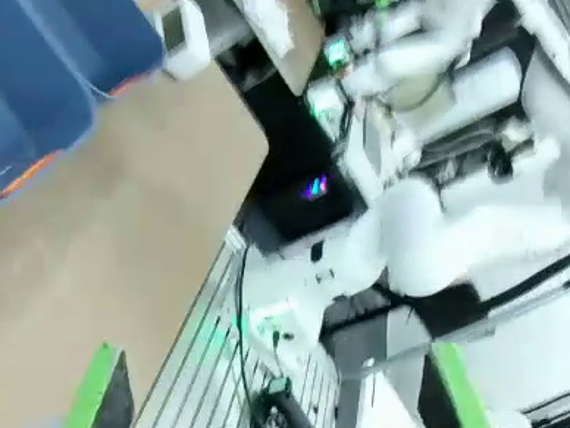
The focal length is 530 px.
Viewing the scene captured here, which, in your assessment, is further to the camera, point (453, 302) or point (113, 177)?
point (453, 302)

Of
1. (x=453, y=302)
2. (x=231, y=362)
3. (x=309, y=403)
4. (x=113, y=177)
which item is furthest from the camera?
(x=453, y=302)

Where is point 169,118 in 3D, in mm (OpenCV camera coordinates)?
(-170, -142, 764)

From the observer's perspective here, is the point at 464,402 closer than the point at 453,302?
Yes

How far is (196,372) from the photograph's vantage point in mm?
792

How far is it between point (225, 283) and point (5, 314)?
59.4cm

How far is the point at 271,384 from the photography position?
0.924m

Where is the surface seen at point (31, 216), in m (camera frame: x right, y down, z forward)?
(-0.235, 0.002, 0.455)

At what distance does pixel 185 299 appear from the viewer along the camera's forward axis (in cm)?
60.3

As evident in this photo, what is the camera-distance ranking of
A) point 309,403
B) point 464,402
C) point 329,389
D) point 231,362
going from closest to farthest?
point 464,402 → point 231,362 → point 309,403 → point 329,389

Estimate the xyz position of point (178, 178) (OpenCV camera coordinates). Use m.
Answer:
(-0.144, -0.048, 0.708)

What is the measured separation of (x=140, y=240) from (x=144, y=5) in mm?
508

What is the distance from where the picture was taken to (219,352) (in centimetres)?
86.4

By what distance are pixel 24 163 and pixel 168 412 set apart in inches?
16.35

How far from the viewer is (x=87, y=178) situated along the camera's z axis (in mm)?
549

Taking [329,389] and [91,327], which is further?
[329,389]

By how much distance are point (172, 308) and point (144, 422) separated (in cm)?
20.2

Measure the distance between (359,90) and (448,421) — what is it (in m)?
2.030

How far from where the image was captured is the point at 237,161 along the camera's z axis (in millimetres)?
897

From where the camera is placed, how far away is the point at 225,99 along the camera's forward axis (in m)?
0.969

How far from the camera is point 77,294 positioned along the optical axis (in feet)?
1.525

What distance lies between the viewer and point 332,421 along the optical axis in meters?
1.106

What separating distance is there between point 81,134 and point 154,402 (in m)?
0.422
